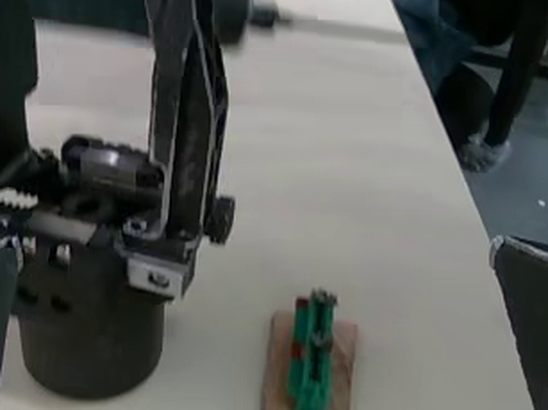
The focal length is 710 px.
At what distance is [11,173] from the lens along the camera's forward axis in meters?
0.205

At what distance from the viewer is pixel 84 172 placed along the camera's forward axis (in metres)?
0.216

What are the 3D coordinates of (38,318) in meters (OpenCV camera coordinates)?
(-0.067, 0.032, 0.195)

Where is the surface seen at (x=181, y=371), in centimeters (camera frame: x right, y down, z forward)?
(-3.1, 5.5, 22.9)

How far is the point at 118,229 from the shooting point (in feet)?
0.647

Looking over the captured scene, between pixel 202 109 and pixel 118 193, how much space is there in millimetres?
54

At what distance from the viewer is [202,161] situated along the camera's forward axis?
7.11 inches

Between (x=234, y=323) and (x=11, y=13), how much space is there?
0.420 ft

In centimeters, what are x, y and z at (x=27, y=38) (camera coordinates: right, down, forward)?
(-7.0, -4.7, 19.3)

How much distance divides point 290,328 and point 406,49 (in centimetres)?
27.6

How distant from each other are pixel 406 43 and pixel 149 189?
0.312 metres

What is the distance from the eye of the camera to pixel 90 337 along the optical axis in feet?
0.653

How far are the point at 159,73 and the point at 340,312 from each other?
0.423ft

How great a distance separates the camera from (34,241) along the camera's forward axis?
18.5 centimetres

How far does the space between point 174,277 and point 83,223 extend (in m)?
0.031

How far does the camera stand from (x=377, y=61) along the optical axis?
0.450m

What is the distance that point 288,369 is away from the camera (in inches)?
9.17

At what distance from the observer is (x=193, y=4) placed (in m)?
0.162
